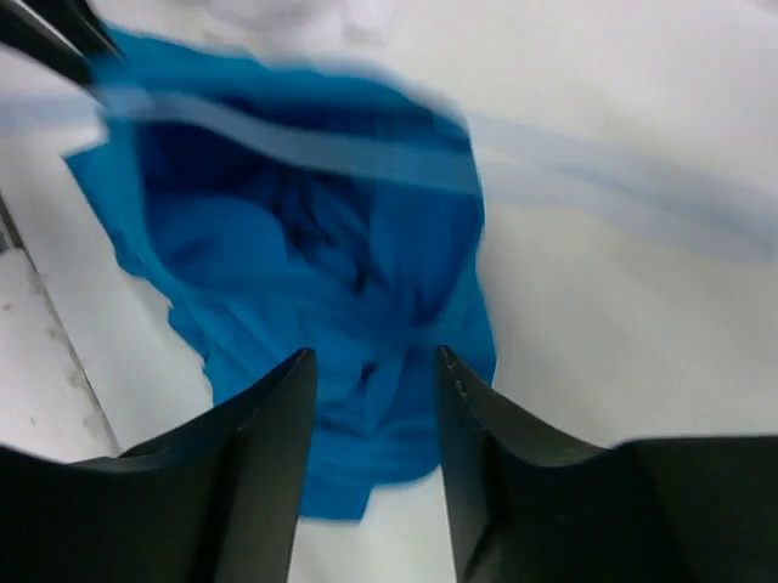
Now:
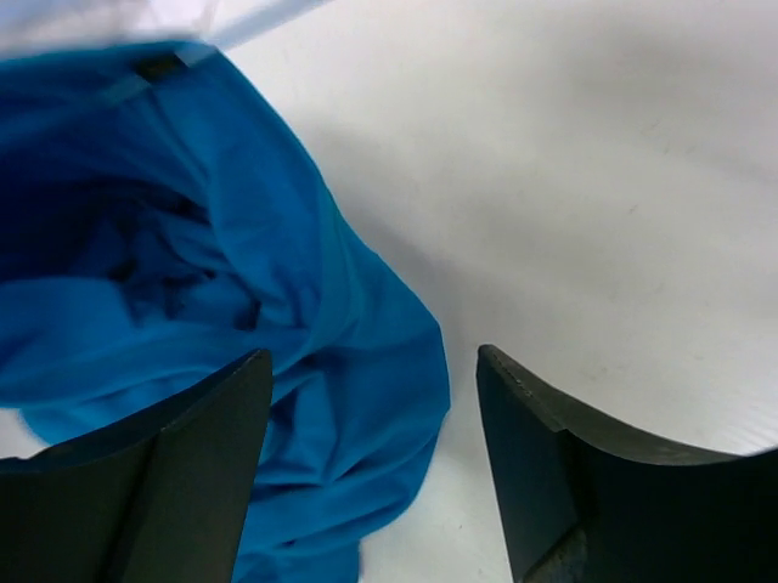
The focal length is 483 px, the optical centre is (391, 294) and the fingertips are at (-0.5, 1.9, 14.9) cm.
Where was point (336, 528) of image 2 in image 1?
[362, 474]
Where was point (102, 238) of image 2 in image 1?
[266, 177]
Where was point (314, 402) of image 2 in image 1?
[387, 376]
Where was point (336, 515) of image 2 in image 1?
[368, 462]
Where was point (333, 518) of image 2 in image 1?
[365, 463]
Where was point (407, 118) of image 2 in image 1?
[522, 191]
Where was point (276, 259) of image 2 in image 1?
[402, 260]
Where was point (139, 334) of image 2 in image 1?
[291, 270]
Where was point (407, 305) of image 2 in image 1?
[484, 332]
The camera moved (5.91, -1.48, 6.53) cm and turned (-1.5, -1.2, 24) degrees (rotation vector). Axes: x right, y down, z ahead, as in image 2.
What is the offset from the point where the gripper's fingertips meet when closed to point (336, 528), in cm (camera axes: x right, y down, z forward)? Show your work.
Match in image 1: (362, 474)
Lens distortion: small
With the camera's turn undone = (362, 474) rotated by (1.5, 1.2, -24) degrees = (444, 454)
Shift in x = 444 − 336 = 108 px
Pixels from centre = 444 − 391 = 53 px
Depth = (focal length × move right − pixels from centre × move ahead) ÷ shift = (483 × 5.91 − 53 × 6.53) ÷ 108 = (2854.53 − 346.09) ÷ 108 = 2508.44 ÷ 108 = 23.2 cm
Right of the camera = (x − centre x) × depth ÷ focal length = (336 − 391) × 23.2 ÷ 483 = -2.6 cm
Down from the camera = (y − centre y) × depth ÷ focal length = (528 − 294) × 23.2 ÷ 483 = 11.2 cm
From the fingertips = (right, down, depth) − fingertips = (-2.6, 11.2, 23.2) − (-0.5, 1.9, 14.9) = (-2.1, 9.3, 8.3) cm
Would the fingertips close on that exact spot? no
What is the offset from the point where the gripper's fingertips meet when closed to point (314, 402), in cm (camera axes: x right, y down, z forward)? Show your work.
Match in image 1: (387, 376)
Lens distortion: small
With the camera's turn undone = (387, 376) rotated by (1.5, 1.2, -24) degrees = (428, 356)
Shift in x = 428 − 314 = 114 px
Pixels from centre = 428 − 391 = 37 px
Depth = (focal length × move right − pixels from centre × move ahead) ÷ shift = (483 × 5.91 − 37 × 6.53) ÷ 114 = (2854.53 − 241.61) ÷ 114 = 2612.92 ÷ 114 = 22.9 cm
Right of the camera = (x − centre x) × depth ÷ focal length = (314 − 391) × 22.9 ÷ 483 = -3.7 cm
Down from the camera = (y − centre y) × depth ÷ focal length = (402 − 294) × 22.9 ÷ 483 = 5.1 cm
From the fingertips = (right, down, depth) − fingertips = (-3.7, 5.1, 22.9) − (-0.5, 1.9, 14.9) = (-3.2, 3.2, 8.0) cm
Would the fingertips close on that exact spot? no
